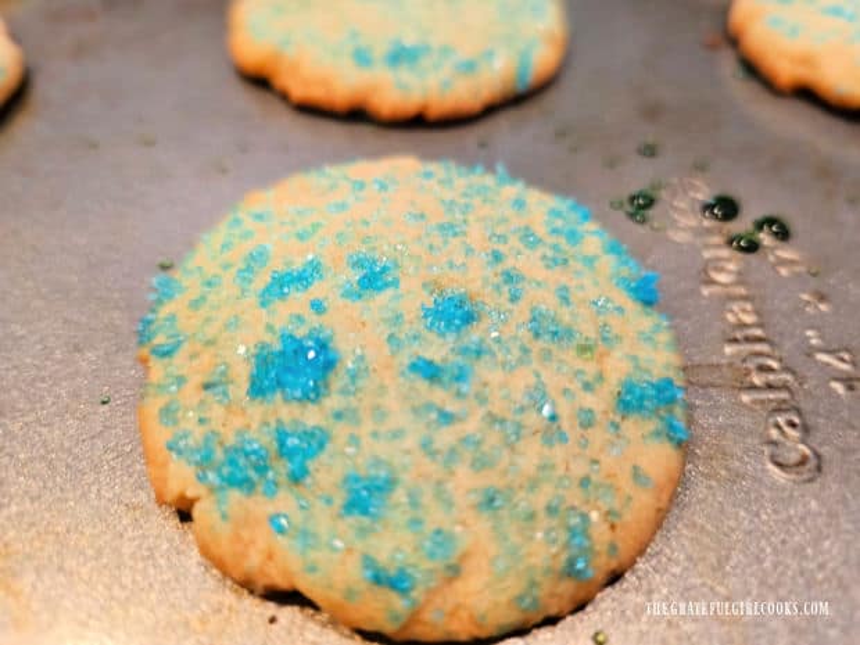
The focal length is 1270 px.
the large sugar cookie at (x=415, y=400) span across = 6.6 cm
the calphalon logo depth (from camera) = 16.8 cm
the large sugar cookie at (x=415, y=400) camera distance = 14.8 cm
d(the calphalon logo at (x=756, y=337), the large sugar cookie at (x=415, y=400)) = 5.0 cm
